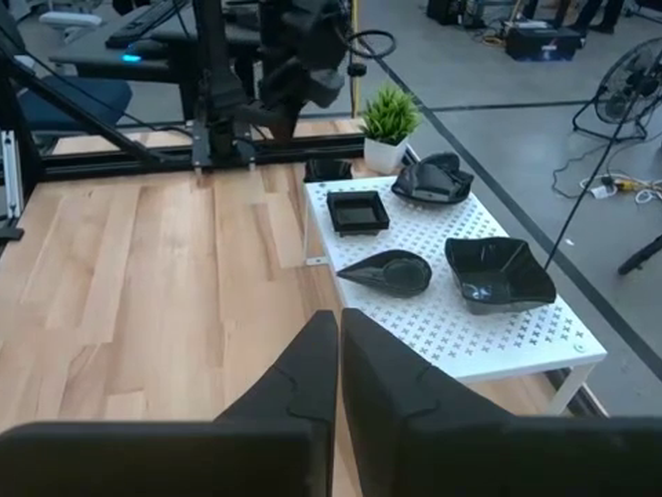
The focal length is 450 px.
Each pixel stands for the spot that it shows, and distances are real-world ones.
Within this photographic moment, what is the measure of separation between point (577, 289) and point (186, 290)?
1844 mm

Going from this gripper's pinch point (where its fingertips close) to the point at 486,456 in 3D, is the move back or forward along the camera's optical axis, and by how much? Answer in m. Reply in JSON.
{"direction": "back", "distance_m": 0.067}

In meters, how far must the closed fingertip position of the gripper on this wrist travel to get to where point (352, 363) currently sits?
0.023

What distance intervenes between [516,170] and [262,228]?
233.1cm

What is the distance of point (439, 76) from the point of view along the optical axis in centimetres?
380.1

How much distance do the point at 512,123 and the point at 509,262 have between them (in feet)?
10.004

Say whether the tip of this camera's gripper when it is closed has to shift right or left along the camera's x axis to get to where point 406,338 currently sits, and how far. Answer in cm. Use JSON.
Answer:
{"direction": "right", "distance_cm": 6.6}

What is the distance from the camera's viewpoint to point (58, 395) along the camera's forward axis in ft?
1.604

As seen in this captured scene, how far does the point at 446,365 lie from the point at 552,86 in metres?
3.994

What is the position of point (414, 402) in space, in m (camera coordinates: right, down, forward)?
(0.012, 0.022, 0.064)

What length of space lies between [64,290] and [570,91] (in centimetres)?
402.8

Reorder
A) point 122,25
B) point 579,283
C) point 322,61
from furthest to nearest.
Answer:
1. point 579,283
2. point 122,25
3. point 322,61

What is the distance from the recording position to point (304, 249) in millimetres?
705

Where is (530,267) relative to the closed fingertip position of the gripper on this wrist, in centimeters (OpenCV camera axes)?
(19.0, -0.1, 33.6)

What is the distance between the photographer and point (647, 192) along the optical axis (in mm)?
2597

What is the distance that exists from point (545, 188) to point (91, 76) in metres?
2.320

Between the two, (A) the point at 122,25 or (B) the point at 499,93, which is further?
(B) the point at 499,93

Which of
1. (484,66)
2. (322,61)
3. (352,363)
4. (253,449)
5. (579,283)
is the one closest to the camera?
(253,449)

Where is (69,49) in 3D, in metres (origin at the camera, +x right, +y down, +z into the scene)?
(-0.727, -0.554, 1.181)

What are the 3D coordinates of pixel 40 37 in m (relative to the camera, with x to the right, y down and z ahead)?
(-2.083, -1.510, 3.029)

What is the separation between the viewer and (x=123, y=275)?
63.8 cm

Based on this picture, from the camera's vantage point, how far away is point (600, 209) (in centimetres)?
244.4

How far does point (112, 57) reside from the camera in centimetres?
114.9

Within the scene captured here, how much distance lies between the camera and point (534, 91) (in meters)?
3.621

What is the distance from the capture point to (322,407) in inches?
2.38

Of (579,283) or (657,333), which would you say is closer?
(657,333)
